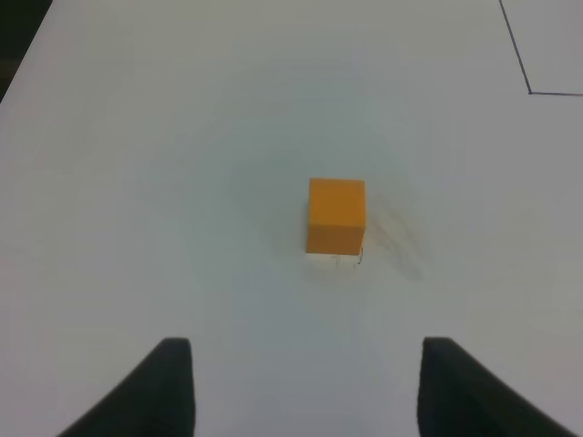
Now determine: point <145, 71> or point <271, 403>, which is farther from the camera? point <145, 71>
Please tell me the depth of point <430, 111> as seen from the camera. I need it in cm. about 47 cm
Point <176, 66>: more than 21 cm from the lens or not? yes
